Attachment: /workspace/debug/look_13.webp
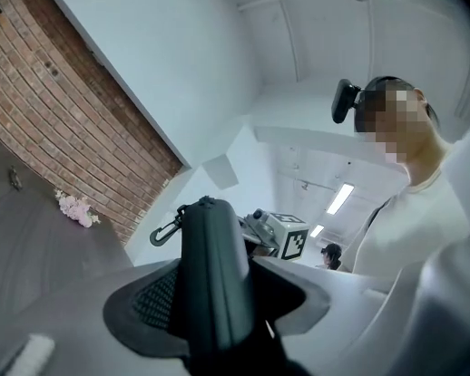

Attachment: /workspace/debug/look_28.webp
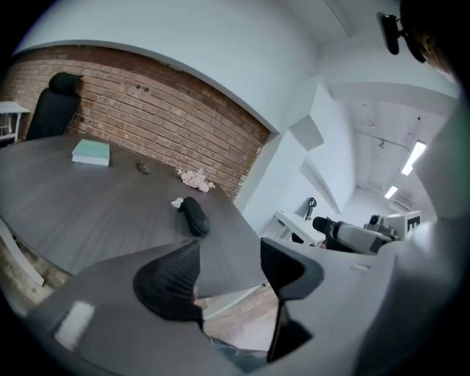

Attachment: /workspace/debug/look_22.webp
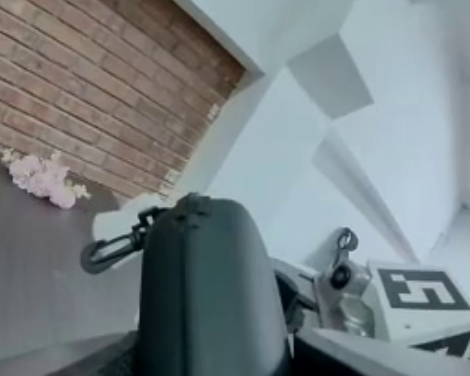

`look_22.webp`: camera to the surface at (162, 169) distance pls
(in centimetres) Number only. 105.2
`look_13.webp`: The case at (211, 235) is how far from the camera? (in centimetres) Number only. 10.3
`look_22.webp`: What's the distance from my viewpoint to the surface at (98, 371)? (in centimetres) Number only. 7.0
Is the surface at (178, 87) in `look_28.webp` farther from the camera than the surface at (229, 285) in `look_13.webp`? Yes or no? yes
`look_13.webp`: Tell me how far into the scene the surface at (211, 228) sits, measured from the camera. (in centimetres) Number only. 10.5
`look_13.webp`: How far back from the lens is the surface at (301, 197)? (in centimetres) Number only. 377.4
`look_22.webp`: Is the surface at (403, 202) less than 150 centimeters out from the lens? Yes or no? no
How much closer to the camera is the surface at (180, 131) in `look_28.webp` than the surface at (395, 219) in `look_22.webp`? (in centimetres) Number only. 169.1
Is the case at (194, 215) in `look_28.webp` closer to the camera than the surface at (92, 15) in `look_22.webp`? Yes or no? yes
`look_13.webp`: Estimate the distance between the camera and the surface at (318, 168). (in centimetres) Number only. 266.2
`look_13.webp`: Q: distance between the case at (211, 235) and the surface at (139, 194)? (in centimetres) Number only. 99.5
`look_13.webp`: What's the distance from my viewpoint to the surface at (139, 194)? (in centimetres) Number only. 84.1
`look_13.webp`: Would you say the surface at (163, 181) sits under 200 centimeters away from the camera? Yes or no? yes
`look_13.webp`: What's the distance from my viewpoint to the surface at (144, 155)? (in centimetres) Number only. 81.0
